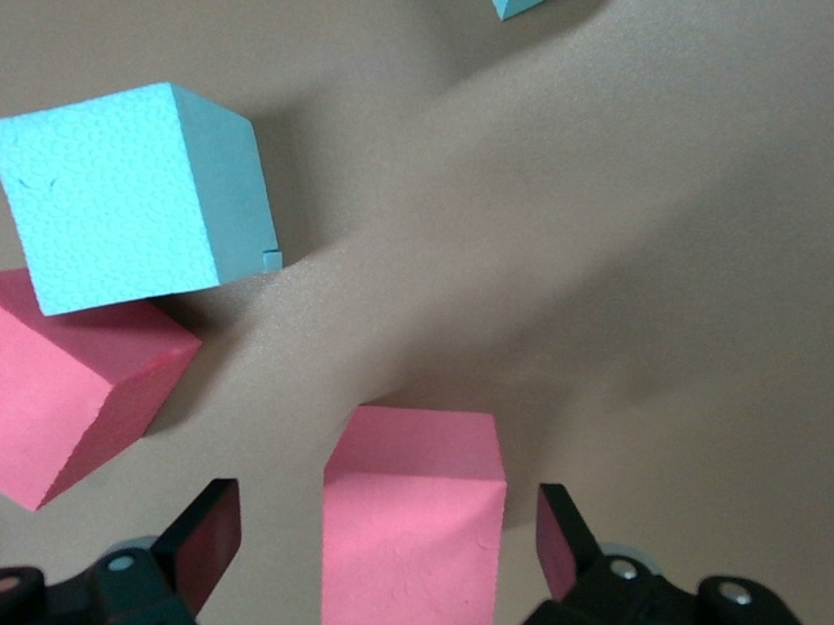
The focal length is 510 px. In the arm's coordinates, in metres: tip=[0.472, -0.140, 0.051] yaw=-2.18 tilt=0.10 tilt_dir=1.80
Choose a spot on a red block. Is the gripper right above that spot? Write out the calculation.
Red block: pixel (415, 516)
Where the gripper would land: (389, 508)
Offset right in the image ≈ 0.008 m
Offset up in the image ≈ -0.003 m
Image right, in the arm's axes = (cos(yaw), sin(yaw)) = (cos(-2.18), sin(-2.18)) = (-0.572, -0.820)
Image up, in the arm's axes = (-sin(yaw), cos(yaw)) = (0.820, -0.572)
Move = offset right × image right + offset up × image up = 0.008 × (-0.572, -0.820) + (-0.003) × (0.820, -0.572) = (-0.007, -0.005) m
Target = tip + move = (0.472, -0.140) + (-0.007, -0.005) = (0.465, -0.145) m
Length of the move = √((-0.007)² + (-0.005)²) = 0.009 m
Lined up (within 0.02 m)? 0.009 < 0.02, so yes
